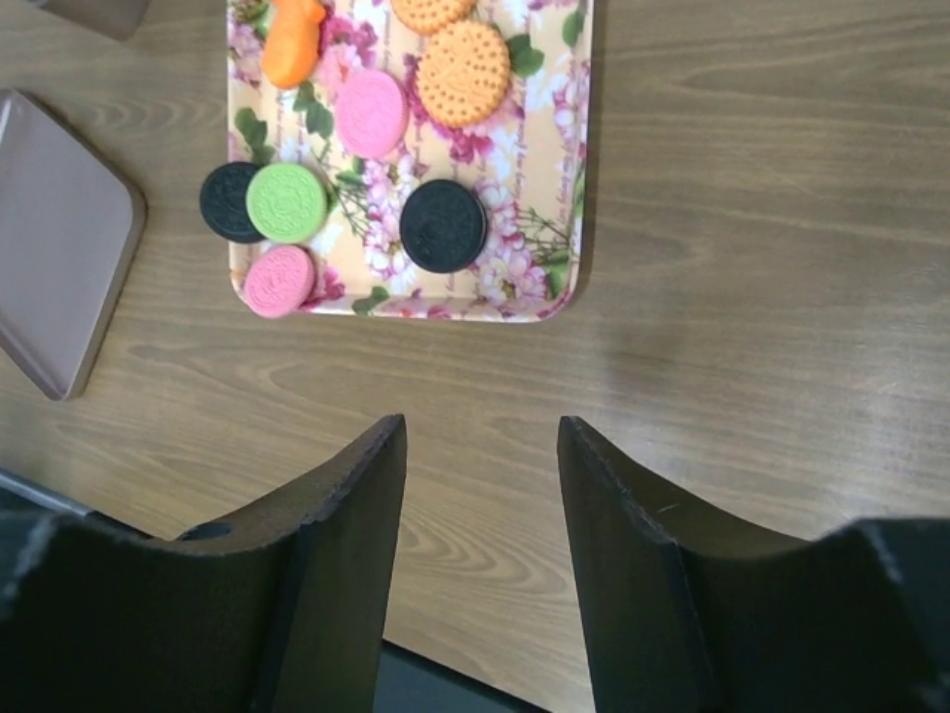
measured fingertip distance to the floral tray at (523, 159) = 17.6 cm
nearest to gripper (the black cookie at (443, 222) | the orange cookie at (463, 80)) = the black cookie
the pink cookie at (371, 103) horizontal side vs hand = left
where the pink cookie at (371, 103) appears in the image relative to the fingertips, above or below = above
